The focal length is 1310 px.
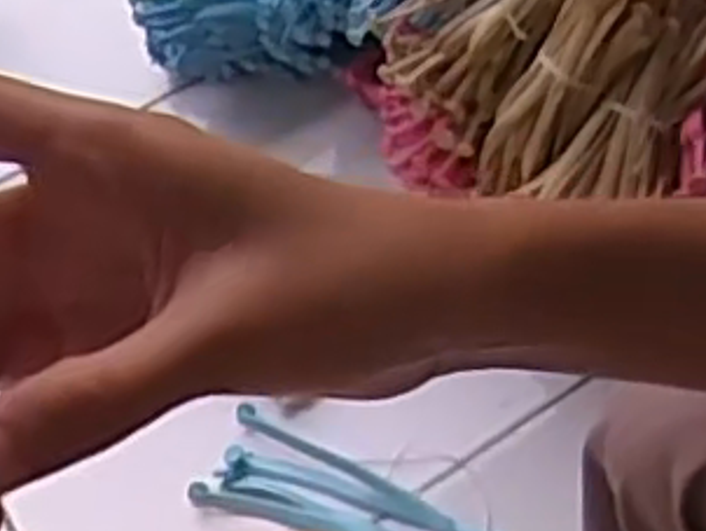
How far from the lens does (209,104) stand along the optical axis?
3.369 feet

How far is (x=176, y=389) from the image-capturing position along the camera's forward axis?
24.1cm

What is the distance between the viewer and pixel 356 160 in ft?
3.367

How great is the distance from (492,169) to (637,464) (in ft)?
1.344

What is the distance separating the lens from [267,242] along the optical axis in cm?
24.7

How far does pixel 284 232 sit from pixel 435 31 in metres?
0.578

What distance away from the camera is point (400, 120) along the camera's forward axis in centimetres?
83.4

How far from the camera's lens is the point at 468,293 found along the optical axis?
27.0cm

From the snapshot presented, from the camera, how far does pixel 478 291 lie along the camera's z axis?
10.69 inches

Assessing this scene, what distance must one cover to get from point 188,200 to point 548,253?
0.080 metres

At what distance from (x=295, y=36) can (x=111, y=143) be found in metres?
0.691

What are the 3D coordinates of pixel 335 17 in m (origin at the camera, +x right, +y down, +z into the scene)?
(-0.012, -0.171, 0.905)

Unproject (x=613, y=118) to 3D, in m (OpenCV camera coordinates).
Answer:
(0.157, -0.089, 0.775)

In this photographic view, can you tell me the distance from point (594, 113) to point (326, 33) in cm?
22.7

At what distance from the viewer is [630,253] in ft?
0.967

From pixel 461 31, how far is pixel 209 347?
1.920ft

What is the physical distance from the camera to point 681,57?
2.512 ft

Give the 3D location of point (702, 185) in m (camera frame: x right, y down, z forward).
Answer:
(0.206, -0.047, 0.756)
